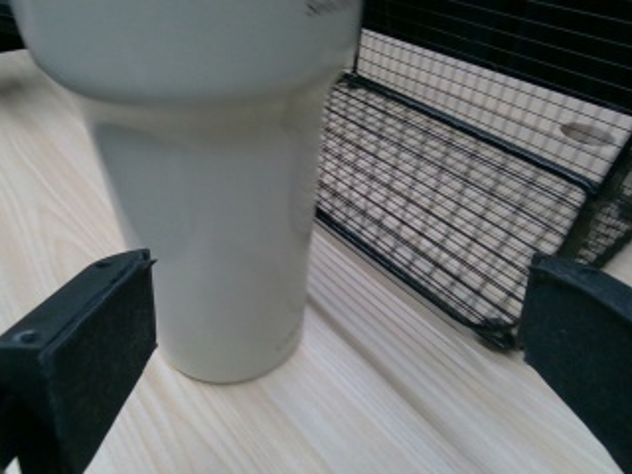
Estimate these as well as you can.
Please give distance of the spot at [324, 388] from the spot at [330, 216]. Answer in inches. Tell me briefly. Looks like 4.8 inches.
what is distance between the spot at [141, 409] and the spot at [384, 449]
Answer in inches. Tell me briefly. Roughly 4.2 inches in a straight line.
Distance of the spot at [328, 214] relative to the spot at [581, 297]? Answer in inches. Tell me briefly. Best guess: 8.6 inches.
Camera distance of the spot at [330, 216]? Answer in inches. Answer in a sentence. The spot at [330, 216] sits about 11.4 inches away.
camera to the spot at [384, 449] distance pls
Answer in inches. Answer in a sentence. I'd estimate 7.2 inches.
